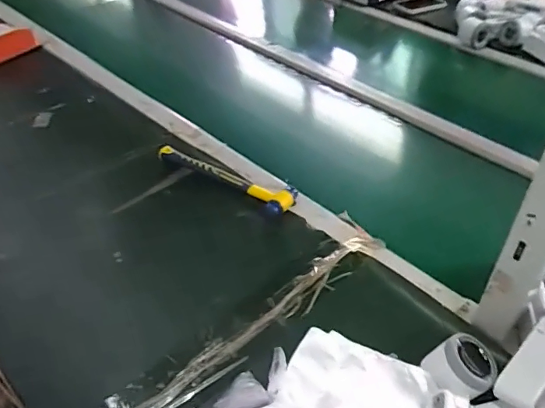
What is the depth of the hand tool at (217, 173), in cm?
75.3
